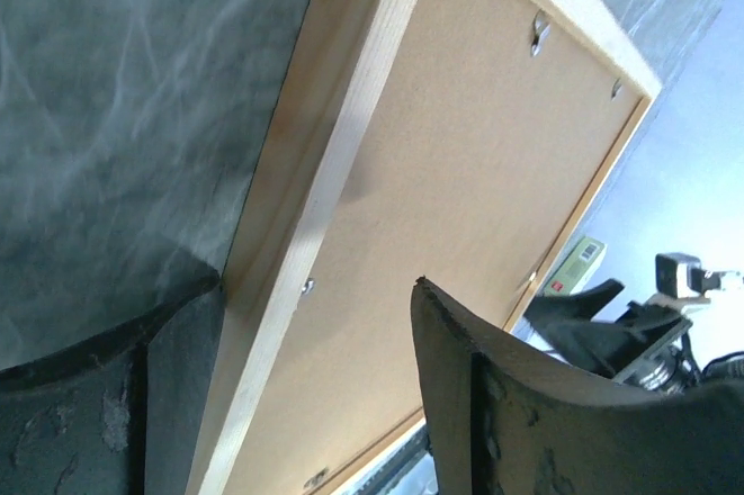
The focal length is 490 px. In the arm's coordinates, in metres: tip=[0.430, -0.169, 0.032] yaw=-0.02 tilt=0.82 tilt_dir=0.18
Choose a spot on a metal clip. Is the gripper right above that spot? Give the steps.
Metal clip: pixel (541, 25)
Going straight down, the gripper lands at: (299, 274)
Error right in the picture ≈ 0.158 m
Error up in the picture ≈ 0.034 m
Picture right, in the arm's axes = (cos(yaw), sin(yaw)) = (cos(-0.02), sin(-0.02)) = (1.000, -0.020)
Picture up, in the arm's axes = (-sin(yaw), cos(yaw)) = (0.020, 1.000)
Move = error right * picture right + error up * picture up = 0.158 * (1.000, -0.020) + 0.034 * (0.020, 1.000) = (0.159, 0.031) m
Target = tip + move = (0.430, -0.169) + (0.159, 0.031) = (0.589, -0.138) m
Length of the move = sqrt(0.159^2 + 0.031^2) = 0.162 m
Lined up (within 0.02 m)? 0.162 >= 0.02, so no
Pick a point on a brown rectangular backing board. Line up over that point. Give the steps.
Brown rectangular backing board: pixel (498, 123)
Going straight down, the gripper lands at: (299, 274)
Error right in the picture ≈ 0.141 m
Error up in the picture ≈ -0.009 m (measured in the arm's xy plane; from this camera angle, the point appears above the landing spot)
Picture right, in the arm's axes = (cos(yaw), sin(yaw)) = (cos(-0.02), sin(-0.02)) = (1.000, -0.020)
Picture up, in the arm's axes = (-sin(yaw), cos(yaw)) = (0.020, 1.000)
Move = error right * picture right + error up * picture up = 0.141 * (1.000, -0.020) + (-0.009) * (0.020, 1.000) = (0.141, -0.012) m
Target = tip + move = (0.430, -0.169) + (0.141, -0.012) = (0.571, -0.181) m
Length of the move = sqrt(0.141^2 + (-0.012)^2) = 0.142 m
Lined up before the move (within 0.02 m)? 0.142 >= 0.02, so no
